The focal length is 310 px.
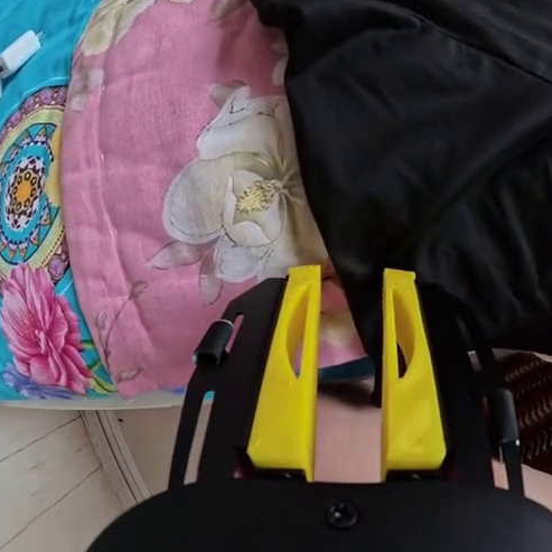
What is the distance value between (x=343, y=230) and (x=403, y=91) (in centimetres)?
9.0

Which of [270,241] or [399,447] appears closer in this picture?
[399,447]

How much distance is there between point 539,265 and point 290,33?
217mm

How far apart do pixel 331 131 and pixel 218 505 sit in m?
0.171

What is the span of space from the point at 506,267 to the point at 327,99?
15.1 cm

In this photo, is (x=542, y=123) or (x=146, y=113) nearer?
(x=542, y=123)

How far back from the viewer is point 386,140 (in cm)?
15.7

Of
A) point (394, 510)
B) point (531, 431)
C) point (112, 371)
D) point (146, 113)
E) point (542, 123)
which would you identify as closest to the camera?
point (394, 510)

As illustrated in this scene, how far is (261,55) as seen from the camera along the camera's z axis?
0.172 metres

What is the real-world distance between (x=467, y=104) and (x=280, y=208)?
0.421 ft

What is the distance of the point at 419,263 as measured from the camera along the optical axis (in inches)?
6.49

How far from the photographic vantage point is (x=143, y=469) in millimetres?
937

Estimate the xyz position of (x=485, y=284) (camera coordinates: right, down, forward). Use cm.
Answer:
(12.7, 0.6, 16.3)

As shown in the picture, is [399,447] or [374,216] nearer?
[399,447]

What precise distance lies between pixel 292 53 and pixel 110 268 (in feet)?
0.595

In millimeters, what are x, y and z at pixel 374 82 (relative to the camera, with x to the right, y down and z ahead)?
(52, -112, 154)

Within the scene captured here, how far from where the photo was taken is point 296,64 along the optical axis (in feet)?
0.529

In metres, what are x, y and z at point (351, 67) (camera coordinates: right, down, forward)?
(0.038, -0.122, 0.156)

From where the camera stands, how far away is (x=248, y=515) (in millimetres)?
49

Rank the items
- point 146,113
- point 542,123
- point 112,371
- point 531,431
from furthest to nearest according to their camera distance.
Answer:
point 531,431
point 112,371
point 146,113
point 542,123

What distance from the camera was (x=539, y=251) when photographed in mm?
150

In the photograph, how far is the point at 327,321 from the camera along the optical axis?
192 millimetres

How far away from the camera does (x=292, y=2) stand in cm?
15.0
